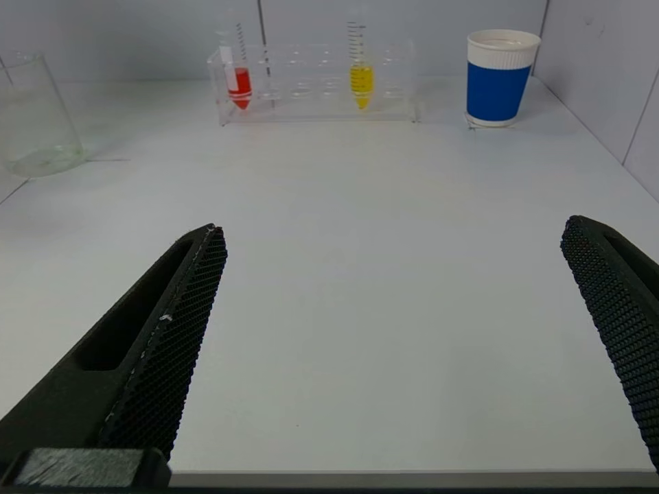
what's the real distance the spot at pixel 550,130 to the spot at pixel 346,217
28.7 cm.
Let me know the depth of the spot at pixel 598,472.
19.9 cm.
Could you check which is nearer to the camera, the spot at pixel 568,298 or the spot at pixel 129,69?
The spot at pixel 568,298.
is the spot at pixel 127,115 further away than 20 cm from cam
Yes.
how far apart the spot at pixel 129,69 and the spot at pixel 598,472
75.7 cm.
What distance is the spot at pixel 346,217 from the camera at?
38.1 cm.
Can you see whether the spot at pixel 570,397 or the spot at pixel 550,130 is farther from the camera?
The spot at pixel 550,130.
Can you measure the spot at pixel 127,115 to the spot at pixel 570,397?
58.4 cm.
